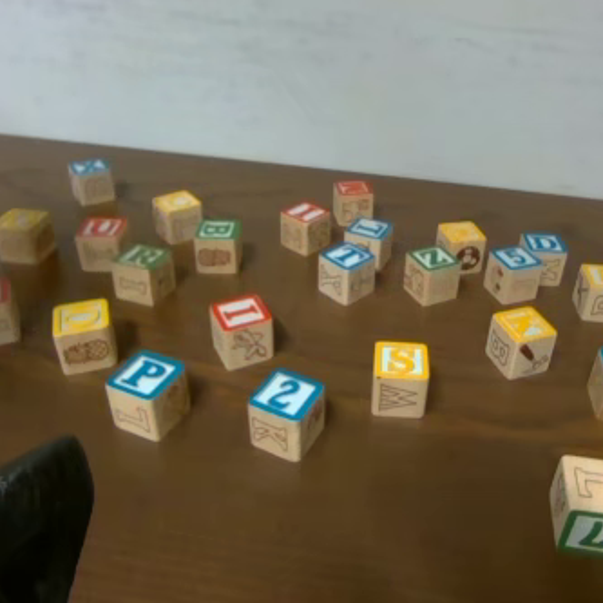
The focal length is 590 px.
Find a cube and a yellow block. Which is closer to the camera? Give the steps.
Cube: pixel (591, 495), depth: about 25.8 cm
Yellow block: pixel (84, 315), depth: about 34.0 cm
Comparison: 25.8 < 34.0
Closer to the camera: cube
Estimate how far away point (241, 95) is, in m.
0.598
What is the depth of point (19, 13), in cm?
58.6
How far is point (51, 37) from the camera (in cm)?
59.4
